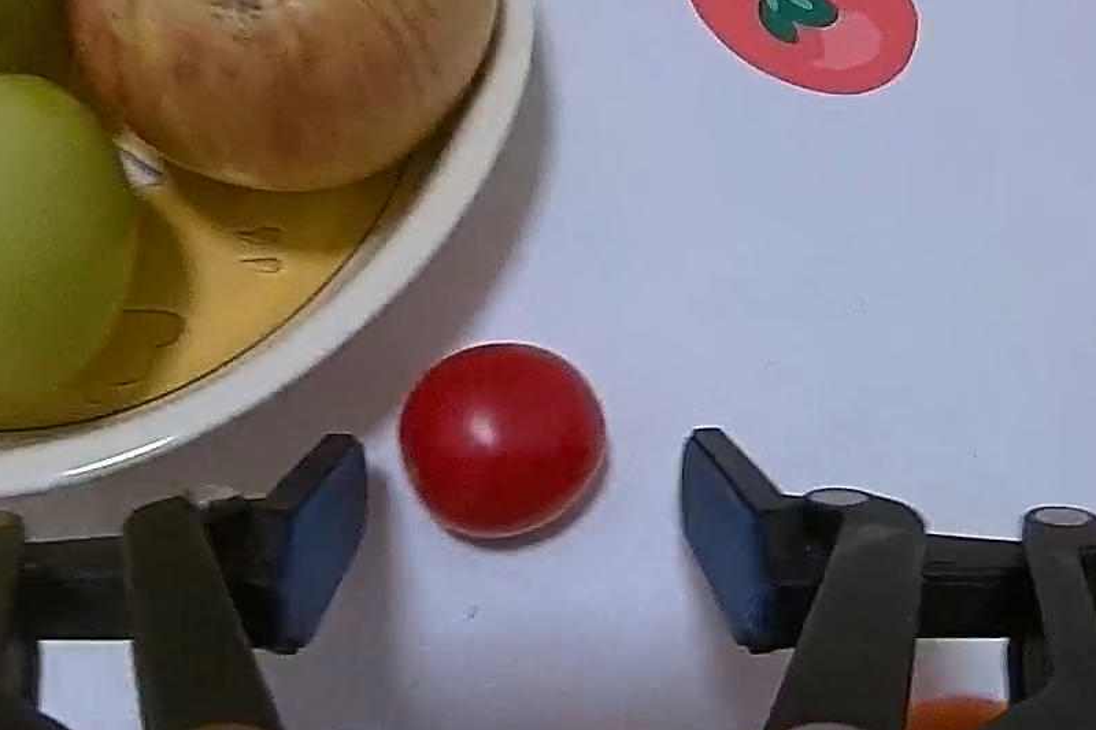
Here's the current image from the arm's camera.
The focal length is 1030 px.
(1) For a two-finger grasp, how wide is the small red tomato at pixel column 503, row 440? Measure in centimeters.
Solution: Approximately 3.3cm.
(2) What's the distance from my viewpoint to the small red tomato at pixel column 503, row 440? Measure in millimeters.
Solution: Approximately 154mm.
